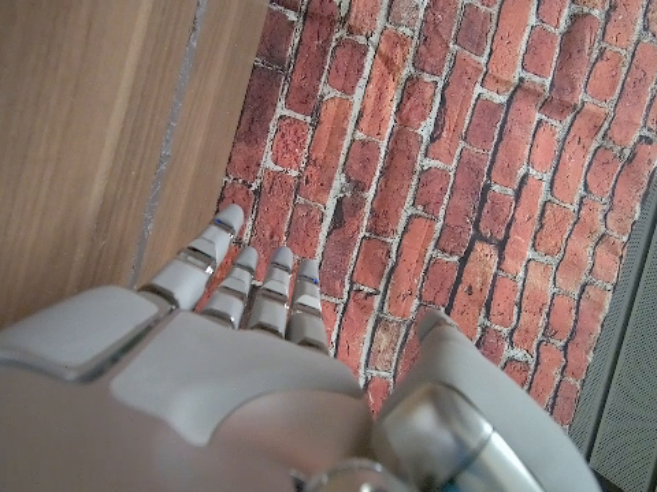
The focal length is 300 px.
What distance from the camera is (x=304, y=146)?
0.554m

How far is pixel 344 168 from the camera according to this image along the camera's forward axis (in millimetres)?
571

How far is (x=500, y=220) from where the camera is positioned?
0.621 metres

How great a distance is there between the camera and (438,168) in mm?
596

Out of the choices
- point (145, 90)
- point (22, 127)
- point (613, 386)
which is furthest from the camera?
point (613, 386)

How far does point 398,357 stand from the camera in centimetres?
61.4

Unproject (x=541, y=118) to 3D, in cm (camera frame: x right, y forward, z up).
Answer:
(40.8, 62.5, 22.7)

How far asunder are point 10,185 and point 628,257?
1849mm

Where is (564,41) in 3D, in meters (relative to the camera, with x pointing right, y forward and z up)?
(0.445, 0.622, 0.358)

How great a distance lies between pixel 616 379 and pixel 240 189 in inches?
62.72

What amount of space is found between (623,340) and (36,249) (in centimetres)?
177.5

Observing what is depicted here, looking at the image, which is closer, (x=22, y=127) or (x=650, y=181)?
(x=22, y=127)

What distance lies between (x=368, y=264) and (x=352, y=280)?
43mm

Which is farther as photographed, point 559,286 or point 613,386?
point 613,386

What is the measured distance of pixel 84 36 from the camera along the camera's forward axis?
0.459 ft

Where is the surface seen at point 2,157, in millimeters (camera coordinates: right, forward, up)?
(-130, 113, 32)

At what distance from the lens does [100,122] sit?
166 mm

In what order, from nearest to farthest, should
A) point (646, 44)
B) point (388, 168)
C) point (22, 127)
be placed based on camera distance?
1. point (22, 127)
2. point (388, 168)
3. point (646, 44)

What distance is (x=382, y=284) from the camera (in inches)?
23.49

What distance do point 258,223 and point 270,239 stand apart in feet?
0.114

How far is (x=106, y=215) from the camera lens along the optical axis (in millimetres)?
193

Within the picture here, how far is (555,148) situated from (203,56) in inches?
25.99

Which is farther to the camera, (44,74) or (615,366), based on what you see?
(615,366)
